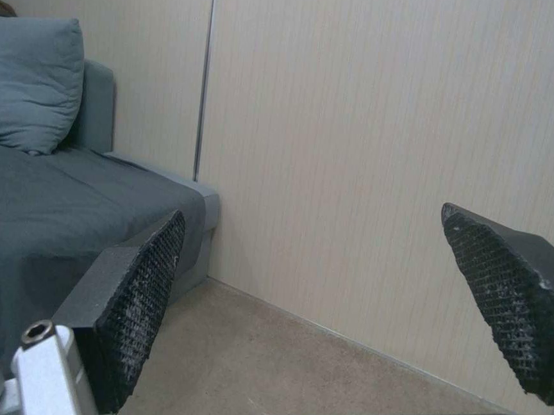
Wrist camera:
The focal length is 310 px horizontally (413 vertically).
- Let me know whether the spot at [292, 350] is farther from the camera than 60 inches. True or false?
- false
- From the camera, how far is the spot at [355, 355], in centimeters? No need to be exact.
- About 102 centimeters.
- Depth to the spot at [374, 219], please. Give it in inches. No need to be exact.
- Its depth is about 40 inches.
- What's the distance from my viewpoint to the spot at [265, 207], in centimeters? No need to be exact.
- It's about 114 centimeters away.
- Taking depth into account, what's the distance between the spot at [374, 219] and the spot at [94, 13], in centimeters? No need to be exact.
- Looks like 129 centimeters.
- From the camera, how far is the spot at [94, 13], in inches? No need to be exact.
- It's 52 inches away.
